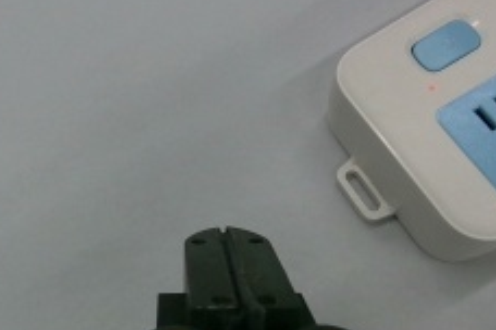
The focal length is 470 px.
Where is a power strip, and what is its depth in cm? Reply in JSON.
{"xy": [488, 98], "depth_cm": 13.0}
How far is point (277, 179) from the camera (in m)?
0.167
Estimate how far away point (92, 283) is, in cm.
17.0
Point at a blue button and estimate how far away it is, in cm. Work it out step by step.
Position in the image: (451, 42)
Edge pixels: (417, 62), (473, 29)
Apparent size = √((473 − 417)² + (62 − 29)²) = 65 px
Actual size ≈ 1.9 cm
Depth = focal length × actual size / apparent size = 470 × 1.9 / 65 = 13.7 cm
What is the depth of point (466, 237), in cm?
12.3
